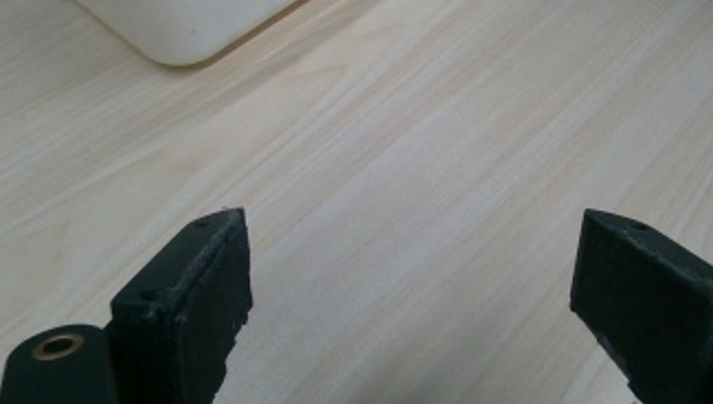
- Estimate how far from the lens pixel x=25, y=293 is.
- 0.171 m from the camera.
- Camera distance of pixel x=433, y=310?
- Looks like 0.160 m.
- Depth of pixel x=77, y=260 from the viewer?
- 0.177 m.
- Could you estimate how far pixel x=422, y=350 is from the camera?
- About 0.153 m from the camera.
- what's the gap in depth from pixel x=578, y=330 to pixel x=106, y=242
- Roughly 0.026 m farther from the camera.
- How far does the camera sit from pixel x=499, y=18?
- 0.238 m, roughly.
